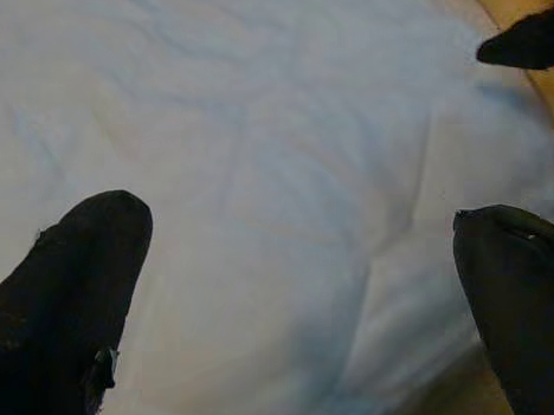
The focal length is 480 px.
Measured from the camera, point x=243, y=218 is 29.2 cm away.
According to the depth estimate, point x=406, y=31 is 33.2 cm from the camera.
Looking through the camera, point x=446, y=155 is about 29.8 cm away.
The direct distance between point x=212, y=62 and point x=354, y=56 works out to 10.3 cm.
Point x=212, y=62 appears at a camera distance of 35.1 cm.
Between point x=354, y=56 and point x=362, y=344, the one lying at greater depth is point x=354, y=56.
